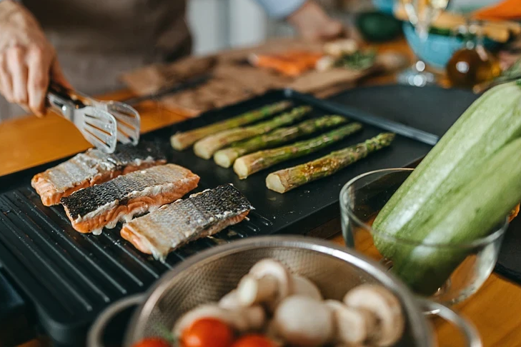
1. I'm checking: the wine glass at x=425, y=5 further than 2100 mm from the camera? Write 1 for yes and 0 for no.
0
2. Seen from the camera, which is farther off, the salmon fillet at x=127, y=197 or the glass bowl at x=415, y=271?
The salmon fillet.
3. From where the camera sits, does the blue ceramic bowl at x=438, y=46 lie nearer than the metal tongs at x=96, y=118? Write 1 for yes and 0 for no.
0
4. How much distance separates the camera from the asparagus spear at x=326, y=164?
Roughly 103.1 cm.
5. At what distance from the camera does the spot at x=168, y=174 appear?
Roughly 99.5 cm.
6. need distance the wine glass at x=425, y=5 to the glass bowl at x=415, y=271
Roughly 62.4 cm.
